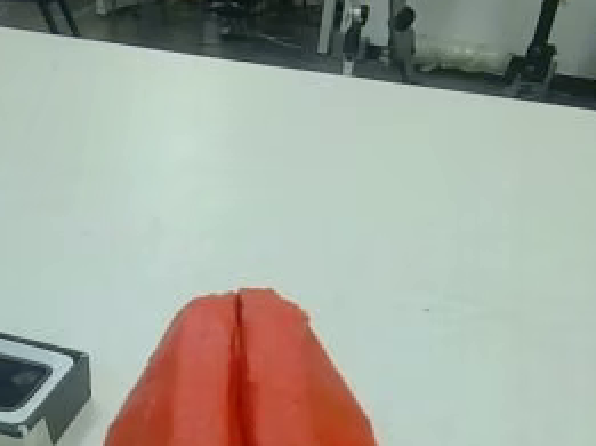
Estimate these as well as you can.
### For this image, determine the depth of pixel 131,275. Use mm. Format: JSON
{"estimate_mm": 345}

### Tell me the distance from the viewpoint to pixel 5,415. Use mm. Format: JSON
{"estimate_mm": 211}

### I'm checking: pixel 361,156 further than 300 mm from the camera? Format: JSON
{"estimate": true}

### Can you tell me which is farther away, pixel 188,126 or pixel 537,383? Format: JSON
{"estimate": "pixel 188,126"}

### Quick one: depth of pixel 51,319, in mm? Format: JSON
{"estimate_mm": 302}

